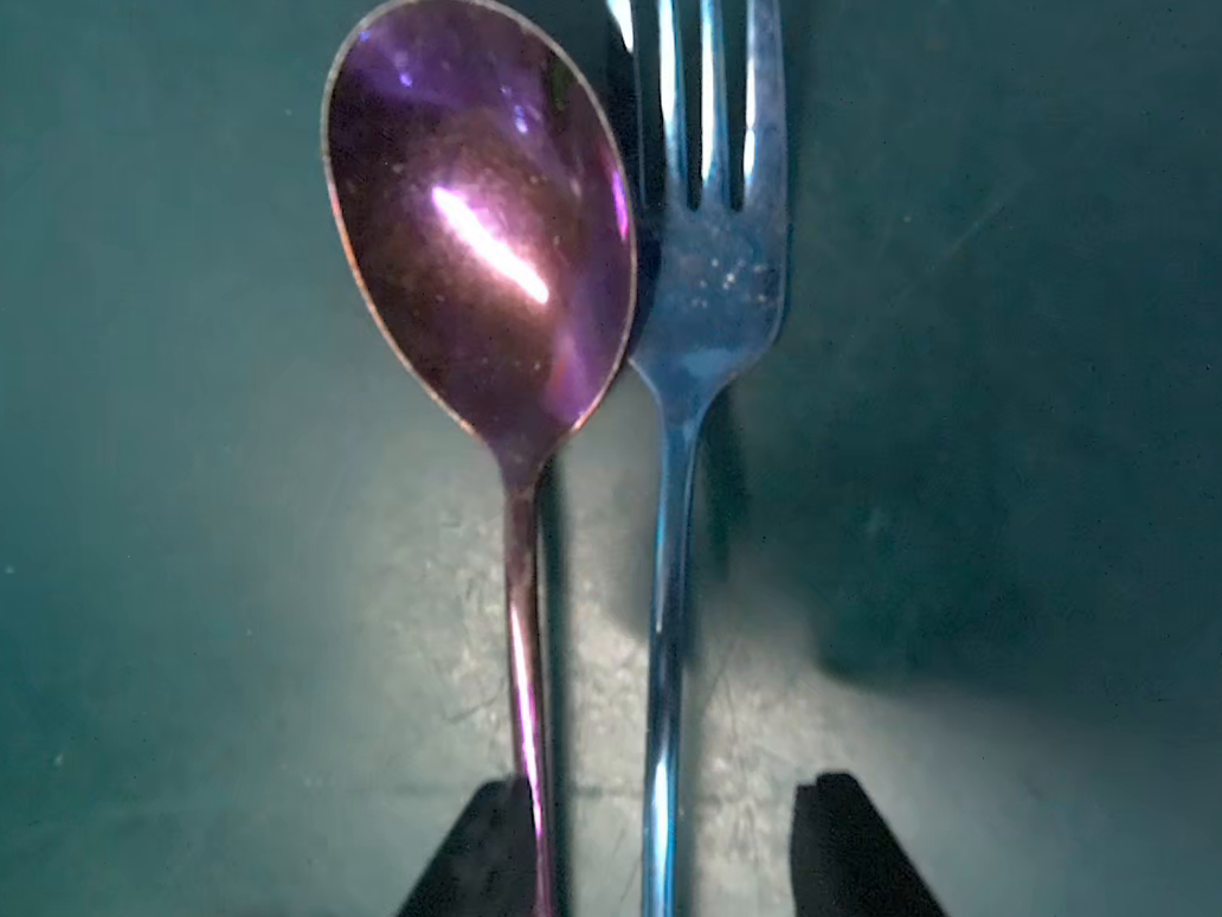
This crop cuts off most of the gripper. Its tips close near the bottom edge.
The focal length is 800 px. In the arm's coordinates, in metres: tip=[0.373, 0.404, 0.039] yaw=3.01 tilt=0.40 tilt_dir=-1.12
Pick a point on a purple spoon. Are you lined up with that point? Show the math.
Purple spoon: at (487, 200)
Going straight down, the gripper lands at: (681, 755)
Offset right in the picture ≈ -0.021 m
Offset up in the picture ≈ 0.073 m
Picture right, in the arm's axes = (cos(yaw), sin(yaw)) = (cos(3.01), sin(3.01)) = (-0.991, 0.131)
Picture up, in the arm's axes = (-sin(yaw), cos(yaw)) = (-0.131, -0.991)
Move = offset right × picture right + offset up × picture up = -0.021 × (-0.991, 0.131) + 0.073 × (-0.131, -0.991) = (0.011, -0.075) m
Goal = tip + move = (0.373, 0.404) + (0.011, -0.075) = (0.384, 0.329) m
Length of the move = √(0.011² + (-0.075)²) = 0.076 m
Lined up (within 0.02 m)? 0.076 ≥ 0.02, so no
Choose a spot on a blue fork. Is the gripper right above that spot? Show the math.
Blue fork: at (701, 250)
Going straight down, the gripper lands at: (681, 755)
Offset right in the picture ≈ 0.003 m
Offset up in the picture ≈ 0.068 m
Picture right, in the arm's axes = (cos(yaw), sin(yaw)) = (cos(3.01), sin(3.01)) = (-0.991, 0.131)
Picture up, in the arm's axes = (-sin(yaw), cos(yaw)) = (-0.131, -0.991)
Move = offset right × picture right + offset up × picture up = 0.003 × (-0.991, 0.131) + 0.068 × (-0.131, -0.991) = (-0.012, -0.067) m
Goal = tip + move = (0.373, 0.404) + (-0.012, -0.067) = (0.361, 0.337) m
Length of the move = √((-0.012)² + (-0.067)²) = 0.068 m
Lined up (within 0.02 m)? 0.068 ≥ 0.02, so no
